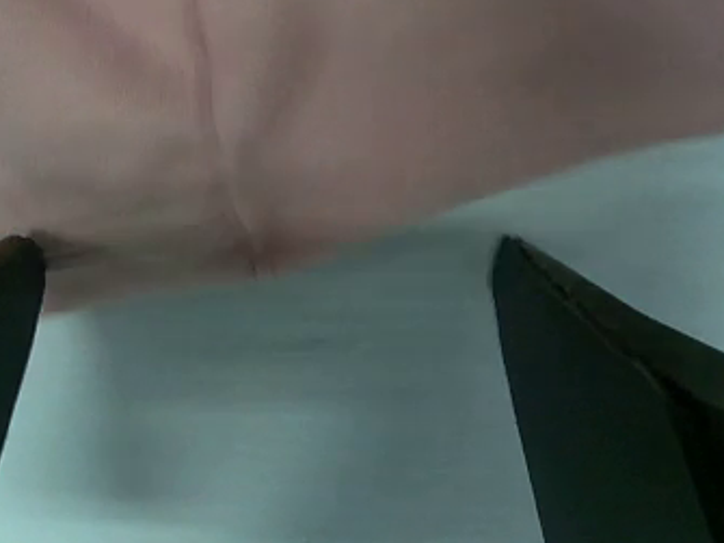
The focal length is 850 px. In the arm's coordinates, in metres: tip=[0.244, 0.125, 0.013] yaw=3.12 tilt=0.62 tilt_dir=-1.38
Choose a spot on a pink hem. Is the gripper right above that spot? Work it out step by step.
Pink hem: at (269, 252)
Going straight down, the gripper lands at: (272, 252)
Offset right in the image: about -0.001 m
Offset up in the image: about 0.000 m
Image right, in the arm's axes = (cos(yaw), sin(yaw)) = (cos(3.12), sin(3.12)) = (-1.000, 0.022)
Image up, in the arm's axes = (-sin(yaw), cos(yaw)) = (-0.022, -1.000)
Move = offset right * image right + offset up * image up = -0.001 * (-1.000, 0.022) + 0.000 * (-0.022, -1.000) = (0.001, 0.000) m
New position = tip + move = (0.244, 0.125) + (0.001, 0.000) = (0.245, 0.125) m
Distance to move = sqrt(0.001^2 + 0.000^2) = 0.001 m
Lined up (within 0.02 m)? 0.001 < 0.02, so yes
